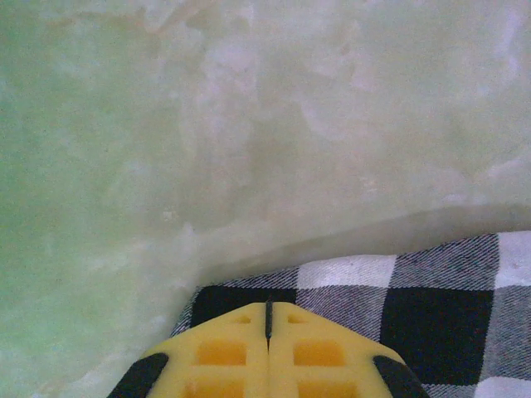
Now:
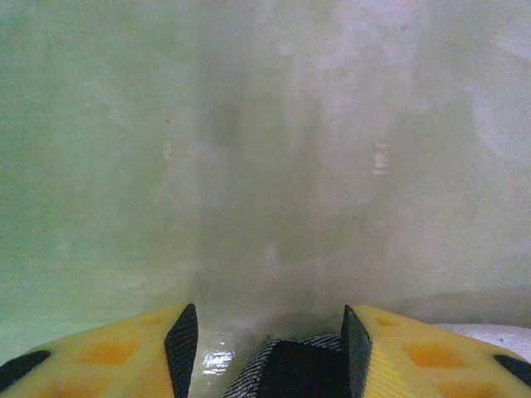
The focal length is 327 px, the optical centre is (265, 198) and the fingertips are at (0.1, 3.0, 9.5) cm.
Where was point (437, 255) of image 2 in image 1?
[304, 212]
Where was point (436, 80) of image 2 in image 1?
[274, 97]
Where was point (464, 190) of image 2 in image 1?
[310, 164]
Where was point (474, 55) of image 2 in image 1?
[295, 78]
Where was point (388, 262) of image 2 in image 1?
[271, 222]
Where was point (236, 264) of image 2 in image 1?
[167, 240]
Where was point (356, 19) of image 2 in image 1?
[214, 69]
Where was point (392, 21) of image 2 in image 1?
[237, 66]
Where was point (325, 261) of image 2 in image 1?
[227, 229]
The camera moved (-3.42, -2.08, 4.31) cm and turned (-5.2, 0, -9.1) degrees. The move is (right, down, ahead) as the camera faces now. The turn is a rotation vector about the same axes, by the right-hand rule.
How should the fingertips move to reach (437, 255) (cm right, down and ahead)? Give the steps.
Match in image 1: (304, 212)
Lens distortion: small
Corrected for the turn = (304, 212) rotated by (5.2, 0, 9.1) degrees = (304, 188)
Shift in x = 304 - 437 = -133 px
Pixels from centre = 304 - 265 = 39 px
Depth = (focal length × move right - pixels from centre × move ahead) / shift = (327 × (-3.42) - 39 × 4.31) / (-133) = (-1118.34 - 168.09) / (-133) = -1286.43 / (-133) = 9.7 cm
Right of the camera = (x - centre x) × depth / focal length = (437 - 265) × 9.7 / 327 = 5.1 cm
Down from the camera = (y - centre y) × depth / focal length = (255 - 198) × 9.7 / 327 = 1.7 cm
Offset = (right, down, depth) - fingertips = (5.1, 1.7, 9.7) - (0.1, 3.0, 9.5) = (5.0, -1.3, 0.2) cm
Between the fingers? no
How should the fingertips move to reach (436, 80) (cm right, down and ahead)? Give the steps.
Match in image 1: (274, 97)
Lens distortion: small
Corrected for the turn = (274, 97) rotated by (5.2, 0, 9.1) degrees = (293, 66)
Shift in x = 293 - 436 = -143 px
Pixels from centre = 293 - 265 = 28 px
Depth = (focal length × move right - pixels from centre × move ahead) / shift = (327 × (-3.42) - 28 × 4.31) / (-143) = (-1118.34 - 120.68) / (-143) = -1239.02 / (-143) = 8.7 cm
Right of the camera = (x - centre x) × depth / focal length = (436 - 265) × 8.7 / 327 = 4.5 cm
Down from the camera = (y - centre y) × depth / focal length = (80 - 198) × 8.7 / 327 = -3.1 cm
Offset = (right, down, depth) - fingertips = (4.5, -3.1, 8.7) - (0.1, 3.0, 9.5) = (4.4, -6.1, -0.8) cm
Between the fingers? no
